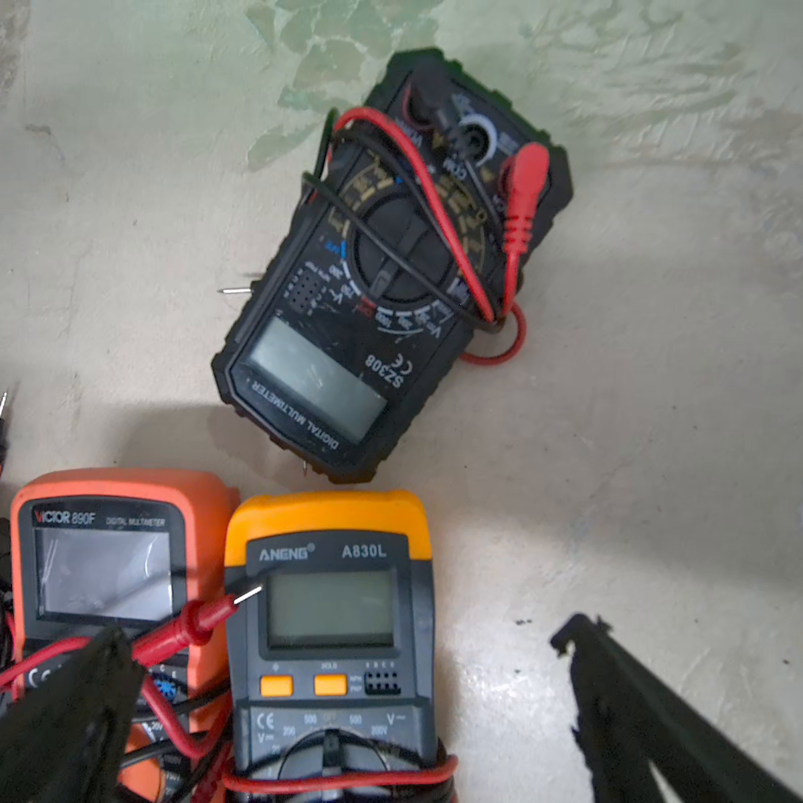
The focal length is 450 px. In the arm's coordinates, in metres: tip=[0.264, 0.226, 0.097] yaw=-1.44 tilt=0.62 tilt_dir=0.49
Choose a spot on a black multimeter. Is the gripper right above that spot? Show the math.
Black multimeter: at (392, 278)
Where the gripper would land: (391, 587)
Error right in the picture ~ 0.004 m
Error up in the picture ~ 0.089 m
Picture right, in the arm's axes = (cos(yaw), sin(yaw)) = (cos(-1.44), sin(-1.44)) = (0.130, -0.991)
Picture up, in the arm's axes = (-sin(yaw), cos(yaw)) = (0.991, 0.130)
Move = error right * picture right + error up * picture up = 0.004 * (0.130, -0.991) + 0.089 * (0.991, 0.130) = (0.089, 0.008) m
New position = tip + move = (0.264, 0.226) + (0.089, 0.008) = (0.353, 0.234) m
Length of the move = sqrt(0.089**2 + 0.008**2) = 0.089 m
Lined up (within 0.02 m)? 0.089 >= 0.02, so no
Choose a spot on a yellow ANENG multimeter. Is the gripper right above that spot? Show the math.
Yellow ANENG multimeter: at (330, 612)
Where the gripper would land: (391, 587)
Error right in the picture ~ -0.019 m
Error up in the picture ~ -0.009 m
Picture right, in the arm's axes = (cos(yaw), sin(yaw)) = (cos(-1.44), sin(-1.44)) = (0.130, -0.991)
Picture up, in the arm's axes = (-sin(yaw), cos(yaw)) = (0.991, 0.130)
Move = error right * picture right + error up * picture up = -0.019 * (0.130, -0.991) + (-0.009) * (0.991, 0.130) = (-0.011, 0.018) m
New position = tip + move = (0.264, 0.226) + (-0.011, 0.018) = (0.253, 0.244) m
Length of the move = sqrt((-0.011)**2 + 0.018**2) = 0.021 m
Lined up (within 0.02 m)? 0.021 >= 0.02, so no
